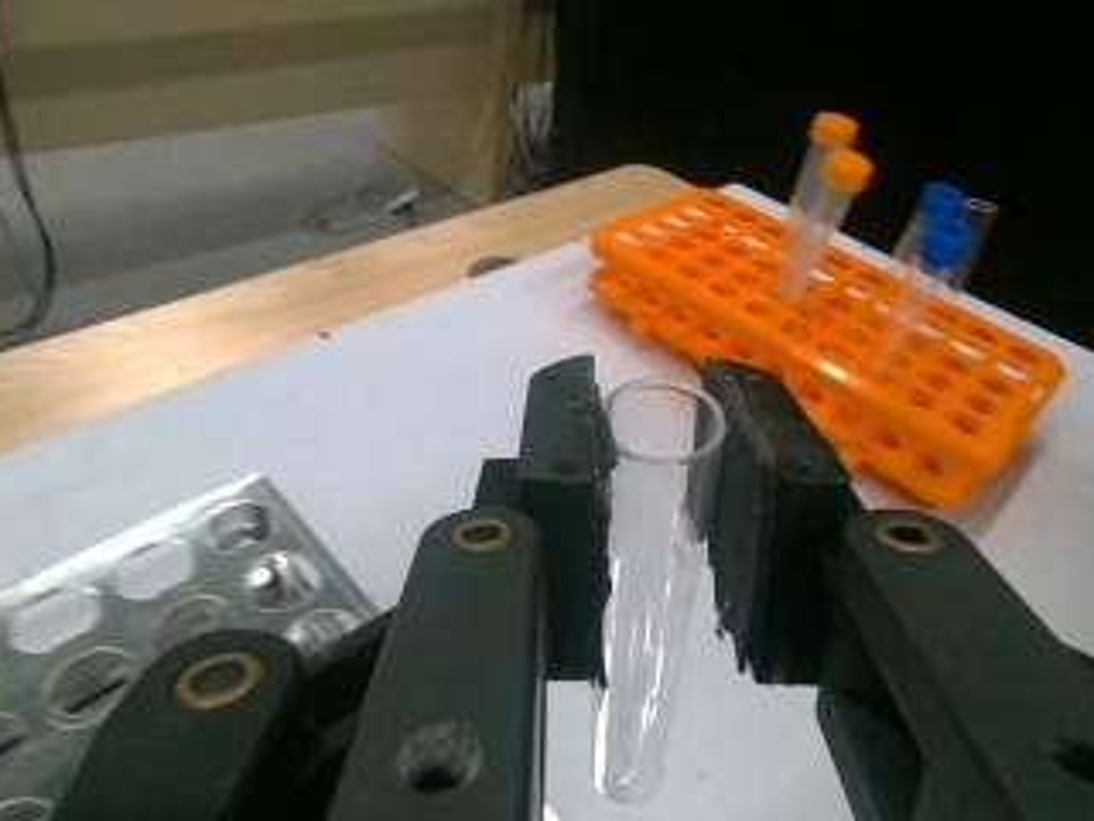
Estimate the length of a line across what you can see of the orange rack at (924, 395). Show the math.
True span ≈ 24.2 cm
Edges: (595, 232), (1017, 444)
Apparent span = √((1017 − 595)² + (444 − 232)²) = 472 px
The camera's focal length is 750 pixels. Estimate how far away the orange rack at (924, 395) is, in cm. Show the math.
Depth = focal length × true span ÷ apparent span = 750 × 24.2 ÷ 472 = 38.5 cm
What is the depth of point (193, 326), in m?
0.42
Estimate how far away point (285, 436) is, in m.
0.34
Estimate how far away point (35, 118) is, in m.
1.23
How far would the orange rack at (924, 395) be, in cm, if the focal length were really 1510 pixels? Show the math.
Depth = focal length × true span ÷ apparent span = 1510 × 24.2 ÷ 472 = 77.4 cm
